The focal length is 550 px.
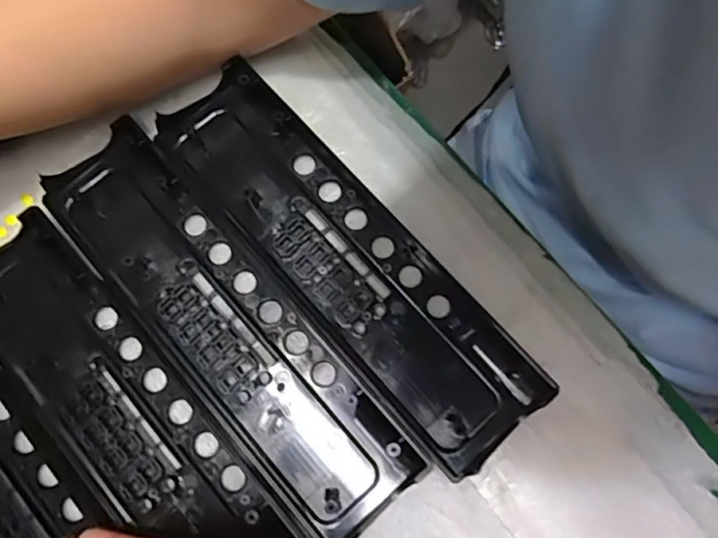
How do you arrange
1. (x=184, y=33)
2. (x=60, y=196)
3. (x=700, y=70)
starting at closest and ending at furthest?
1. (x=700, y=70)
2. (x=184, y=33)
3. (x=60, y=196)

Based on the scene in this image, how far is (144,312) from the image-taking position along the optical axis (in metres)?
0.297

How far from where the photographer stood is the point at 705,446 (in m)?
0.281

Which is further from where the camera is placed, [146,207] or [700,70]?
[146,207]

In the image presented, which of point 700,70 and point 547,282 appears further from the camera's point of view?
point 547,282

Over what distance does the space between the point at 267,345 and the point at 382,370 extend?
62mm

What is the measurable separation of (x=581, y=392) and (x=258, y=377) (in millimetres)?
168

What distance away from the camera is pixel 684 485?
27.5cm

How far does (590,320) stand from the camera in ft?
0.973

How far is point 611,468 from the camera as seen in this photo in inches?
10.85

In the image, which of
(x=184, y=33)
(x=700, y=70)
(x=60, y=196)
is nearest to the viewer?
(x=700, y=70)

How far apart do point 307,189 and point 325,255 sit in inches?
1.54

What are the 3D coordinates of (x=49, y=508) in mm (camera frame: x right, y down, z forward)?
(-156, 121, 277)

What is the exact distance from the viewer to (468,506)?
0.273m

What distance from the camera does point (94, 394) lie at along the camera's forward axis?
0.942ft

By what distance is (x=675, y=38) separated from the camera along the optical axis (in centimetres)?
20.9

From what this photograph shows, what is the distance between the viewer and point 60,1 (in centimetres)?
24.8

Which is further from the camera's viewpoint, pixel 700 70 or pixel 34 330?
pixel 34 330

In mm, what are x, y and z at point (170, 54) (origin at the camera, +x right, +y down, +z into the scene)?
(-95, -108, 277)

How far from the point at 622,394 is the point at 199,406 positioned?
0.220 metres

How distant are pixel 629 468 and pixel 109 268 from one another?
291mm

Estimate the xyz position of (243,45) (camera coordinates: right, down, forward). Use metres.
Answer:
(-0.062, -0.120, 0.296)

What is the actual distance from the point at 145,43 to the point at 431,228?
173mm
